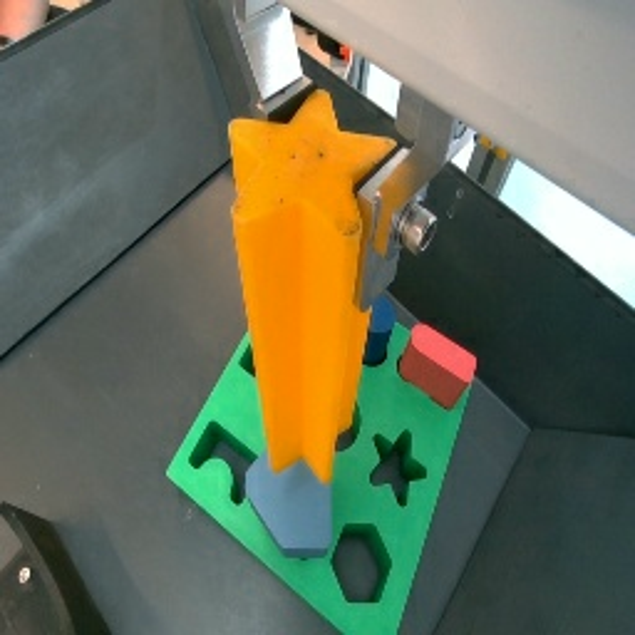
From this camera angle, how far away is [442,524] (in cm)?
40.0

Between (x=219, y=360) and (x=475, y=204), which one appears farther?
(x=219, y=360)

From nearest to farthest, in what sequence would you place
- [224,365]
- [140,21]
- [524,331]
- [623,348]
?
[623,348]
[524,331]
[224,365]
[140,21]

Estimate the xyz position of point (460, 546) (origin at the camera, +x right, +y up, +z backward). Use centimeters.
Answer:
(15.3, -17.6, -39.2)

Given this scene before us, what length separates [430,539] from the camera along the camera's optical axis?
394mm

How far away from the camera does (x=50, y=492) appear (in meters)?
0.401

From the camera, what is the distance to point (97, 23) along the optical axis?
491 mm

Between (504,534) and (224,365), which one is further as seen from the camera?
(224,365)

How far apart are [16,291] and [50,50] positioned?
0.733 ft

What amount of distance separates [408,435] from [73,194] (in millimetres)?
457

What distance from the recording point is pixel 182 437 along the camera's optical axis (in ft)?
1.402

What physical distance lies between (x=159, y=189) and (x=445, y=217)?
37.9 centimetres

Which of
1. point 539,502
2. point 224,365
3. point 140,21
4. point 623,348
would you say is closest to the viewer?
point 623,348

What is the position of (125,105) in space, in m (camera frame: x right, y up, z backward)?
(-0.247, 0.212, -0.512)

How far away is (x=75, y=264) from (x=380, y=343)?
15.27 inches

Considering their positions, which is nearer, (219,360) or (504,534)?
(504,534)

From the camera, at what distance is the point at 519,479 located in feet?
1.334

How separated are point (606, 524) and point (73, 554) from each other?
19.41 inches

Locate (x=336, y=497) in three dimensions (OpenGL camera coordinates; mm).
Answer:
(24, -126, -359)

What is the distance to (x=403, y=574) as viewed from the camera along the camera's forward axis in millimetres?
336

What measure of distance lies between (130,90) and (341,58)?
0.925 feet

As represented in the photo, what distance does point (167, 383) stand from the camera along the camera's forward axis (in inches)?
17.78

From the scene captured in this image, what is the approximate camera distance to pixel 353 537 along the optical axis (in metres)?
0.385
